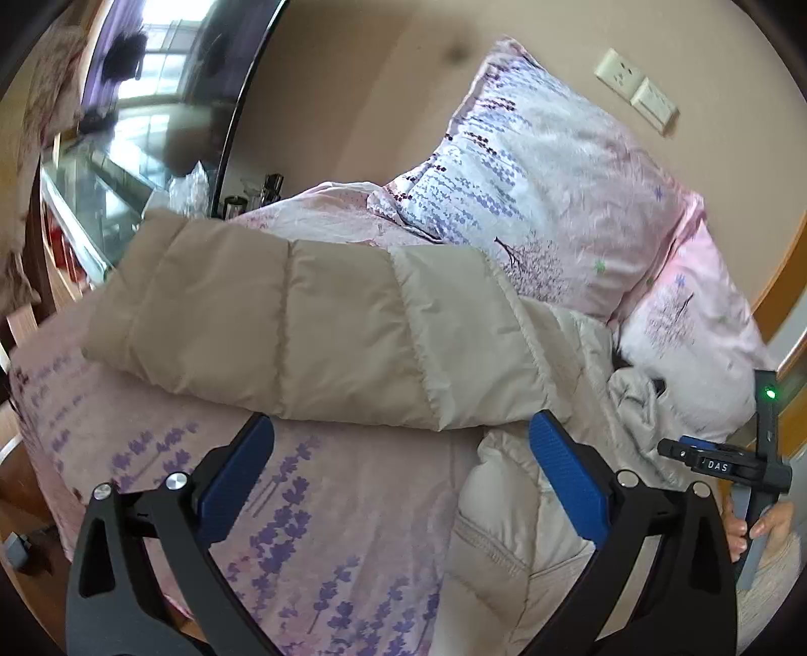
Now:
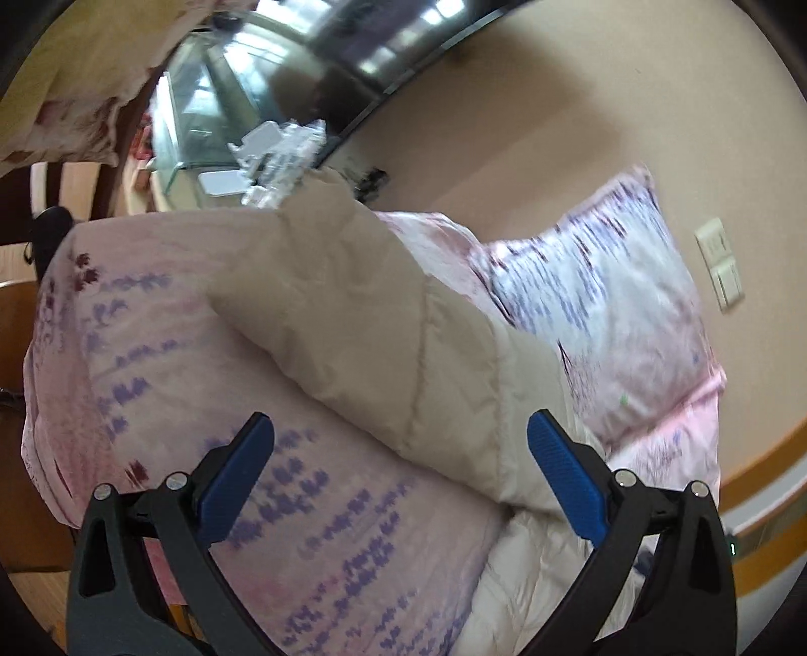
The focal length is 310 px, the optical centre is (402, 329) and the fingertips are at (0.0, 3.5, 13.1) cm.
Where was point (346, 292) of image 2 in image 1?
[180, 296]
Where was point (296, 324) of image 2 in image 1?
[134, 340]
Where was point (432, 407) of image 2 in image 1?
[302, 359]
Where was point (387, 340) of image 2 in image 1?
[232, 318]
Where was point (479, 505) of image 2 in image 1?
[431, 441]
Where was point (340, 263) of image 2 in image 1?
[169, 276]
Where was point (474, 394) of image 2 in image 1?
[365, 329]
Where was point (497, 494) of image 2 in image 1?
[433, 423]
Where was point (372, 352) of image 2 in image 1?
[217, 334]
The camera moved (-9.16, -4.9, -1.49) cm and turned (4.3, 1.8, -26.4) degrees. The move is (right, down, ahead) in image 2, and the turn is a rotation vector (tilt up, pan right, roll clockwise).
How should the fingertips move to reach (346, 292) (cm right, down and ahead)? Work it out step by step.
In image 1: (180, 296)
Lens distortion: too large to triangulate
Depth ≈ 17.0 cm
Right of the camera = (x - centre x) × depth / focal length = (346 - 402) × 17.0 / 310 = -3.1 cm
Down from the camera = (y - centre y) × depth / focal length = (292 - 329) × 17.0 / 310 = -2.0 cm
From the fingertips = (right, down, depth) - fingertips = (-3.1, -2.0, 17.0) - (0.0, 3.5, 13.1) = (-3.1, -5.5, 3.9) cm
Between the fingers? no
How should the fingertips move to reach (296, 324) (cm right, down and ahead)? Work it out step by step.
In image 1: (134, 340)
Lens distortion: too large to triangulate
Depth ≈ 13.5 cm
Right of the camera ≈ -4.8 cm
Down from the camera ≈ -0.2 cm
From the fingertips = (right, down, depth) - fingertips = (-4.8, -0.2, 13.5) - (0.0, 3.5, 13.1) = (-4.8, -3.7, 0.4) cm
Between the fingers? no
